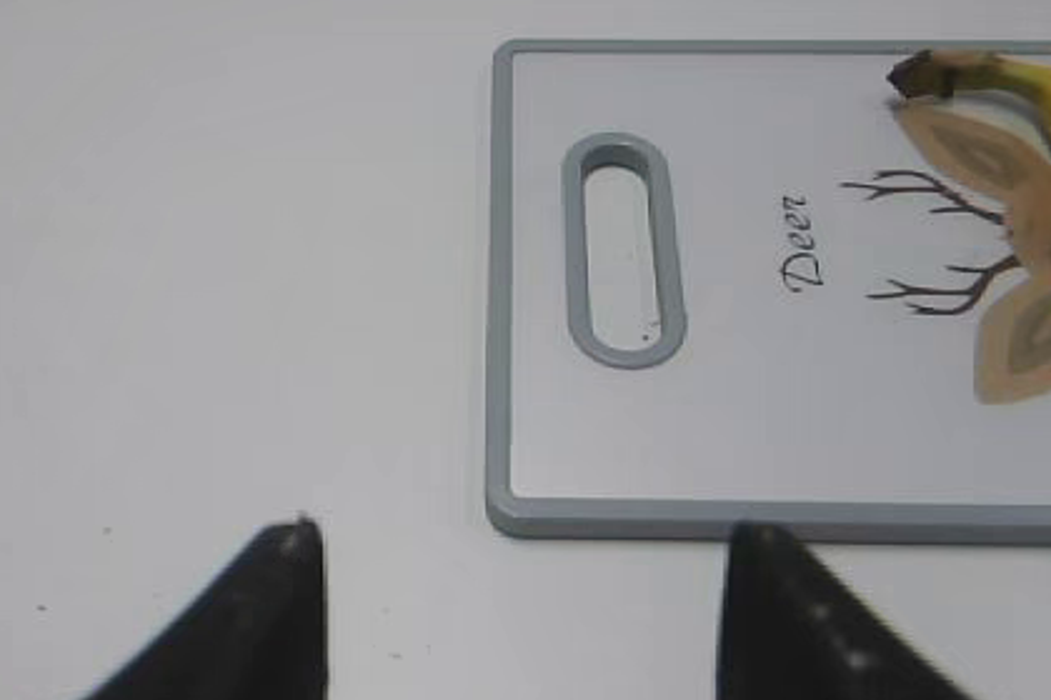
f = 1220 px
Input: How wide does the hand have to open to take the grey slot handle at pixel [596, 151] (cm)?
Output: 3.9
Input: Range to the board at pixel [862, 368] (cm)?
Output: 40.7
